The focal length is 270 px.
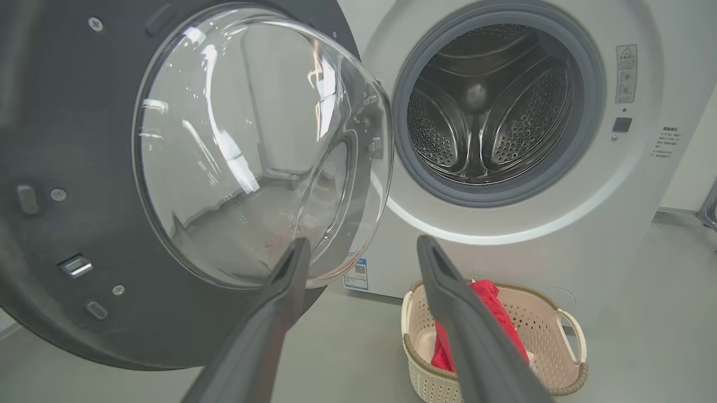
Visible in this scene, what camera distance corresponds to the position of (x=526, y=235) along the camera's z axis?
20.86 inches

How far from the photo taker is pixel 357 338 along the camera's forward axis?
23.00 inches

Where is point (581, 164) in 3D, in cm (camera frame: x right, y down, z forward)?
(37.7, -8.5, 45.4)

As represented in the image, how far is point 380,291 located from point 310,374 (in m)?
0.238

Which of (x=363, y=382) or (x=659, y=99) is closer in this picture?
(x=659, y=99)

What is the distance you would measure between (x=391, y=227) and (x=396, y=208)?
0.150 ft

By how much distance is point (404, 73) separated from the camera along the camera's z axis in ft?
1.540

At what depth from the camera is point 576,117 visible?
1.388 ft

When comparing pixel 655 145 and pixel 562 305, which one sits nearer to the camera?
pixel 655 145

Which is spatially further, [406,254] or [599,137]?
[406,254]

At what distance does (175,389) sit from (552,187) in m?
0.752

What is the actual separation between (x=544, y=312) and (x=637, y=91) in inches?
15.09

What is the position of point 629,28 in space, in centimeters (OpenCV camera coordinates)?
(37.2, -25.6, 34.9)

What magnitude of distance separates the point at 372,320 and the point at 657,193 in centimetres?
57.1

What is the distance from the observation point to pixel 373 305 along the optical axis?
659 mm

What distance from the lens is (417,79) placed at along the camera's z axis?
0.467 m

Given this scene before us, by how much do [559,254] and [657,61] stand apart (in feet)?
1.134

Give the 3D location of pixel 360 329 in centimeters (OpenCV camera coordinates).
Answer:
(0.3, 25.6, 60.3)

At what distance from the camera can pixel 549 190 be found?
491 mm

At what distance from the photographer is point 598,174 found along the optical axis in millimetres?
449

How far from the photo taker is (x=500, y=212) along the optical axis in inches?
21.27
